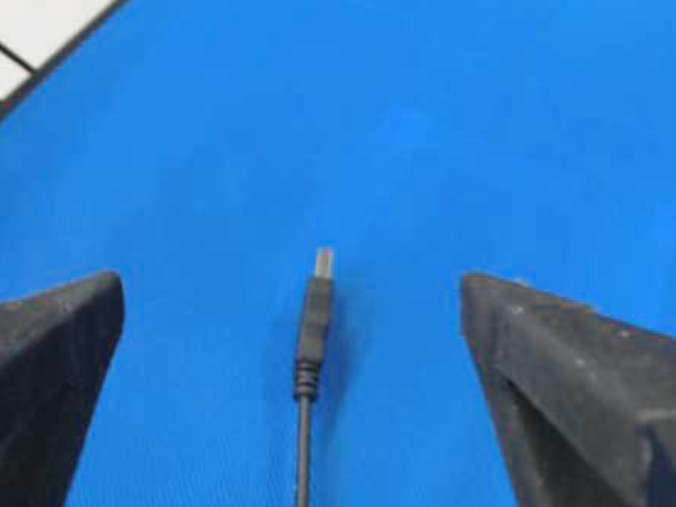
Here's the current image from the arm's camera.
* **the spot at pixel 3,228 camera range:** 29.3 centimeters
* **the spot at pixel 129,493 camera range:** 24.8 centimeters
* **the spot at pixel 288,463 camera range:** 26.1 centimeters
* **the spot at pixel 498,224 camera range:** 32.7 centimeters
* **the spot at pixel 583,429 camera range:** 10.0 centimeters
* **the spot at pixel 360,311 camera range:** 29.5 centimeters
